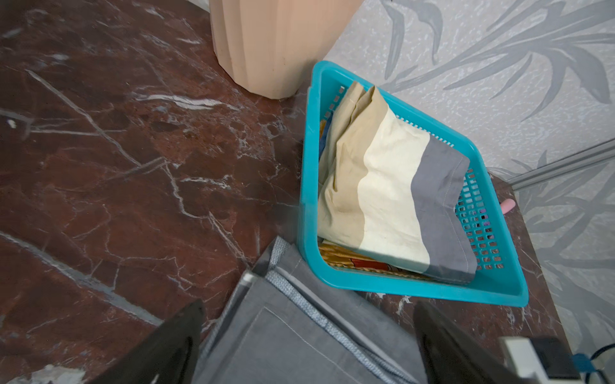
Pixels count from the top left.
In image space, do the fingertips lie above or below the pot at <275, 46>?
below

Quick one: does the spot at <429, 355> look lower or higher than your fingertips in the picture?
lower

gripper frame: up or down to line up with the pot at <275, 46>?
up

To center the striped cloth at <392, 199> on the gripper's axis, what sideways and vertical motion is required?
right: 12.6 centimeters; down: 6.4 centimeters

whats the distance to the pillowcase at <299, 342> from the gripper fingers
18.4 centimeters

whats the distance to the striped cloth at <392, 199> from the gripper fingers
25.3 centimeters

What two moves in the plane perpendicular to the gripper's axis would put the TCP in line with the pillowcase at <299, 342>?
left: 0.8 centimeters; down: 16.5 centimeters

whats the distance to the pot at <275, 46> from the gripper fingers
27.2 centimeters

